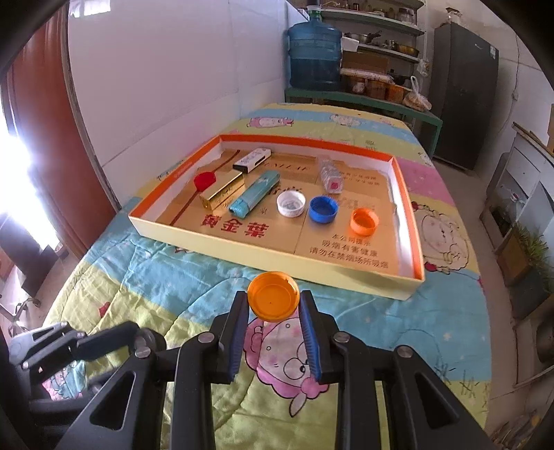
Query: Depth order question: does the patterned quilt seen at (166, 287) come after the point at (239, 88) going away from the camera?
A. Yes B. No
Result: B
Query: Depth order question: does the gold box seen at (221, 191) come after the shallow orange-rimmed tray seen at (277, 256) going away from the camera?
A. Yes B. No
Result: A
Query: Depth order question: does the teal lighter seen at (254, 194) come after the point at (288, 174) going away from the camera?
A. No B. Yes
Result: A
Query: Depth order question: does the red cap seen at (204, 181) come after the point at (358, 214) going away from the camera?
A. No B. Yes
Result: B
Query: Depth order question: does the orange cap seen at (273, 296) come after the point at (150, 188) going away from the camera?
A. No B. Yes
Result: A
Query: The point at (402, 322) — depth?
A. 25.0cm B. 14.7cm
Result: B
